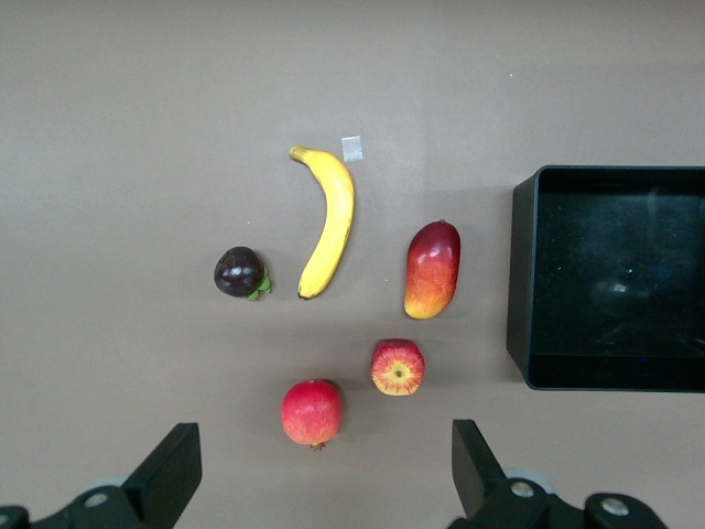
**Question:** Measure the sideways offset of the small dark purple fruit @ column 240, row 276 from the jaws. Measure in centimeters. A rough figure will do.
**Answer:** 13 cm to the left, more or less.

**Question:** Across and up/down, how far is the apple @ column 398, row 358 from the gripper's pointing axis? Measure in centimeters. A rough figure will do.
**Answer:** Shift 6 cm to the right and 7 cm down.

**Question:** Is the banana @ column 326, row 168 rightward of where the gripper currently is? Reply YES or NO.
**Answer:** NO

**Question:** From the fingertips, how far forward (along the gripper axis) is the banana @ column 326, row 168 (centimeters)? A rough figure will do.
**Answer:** 36 cm ahead.

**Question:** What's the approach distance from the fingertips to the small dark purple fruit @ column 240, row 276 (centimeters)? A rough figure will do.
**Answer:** Roughly 35 cm.

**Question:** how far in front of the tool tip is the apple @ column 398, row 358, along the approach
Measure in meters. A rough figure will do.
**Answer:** I'd say 0.33 m.

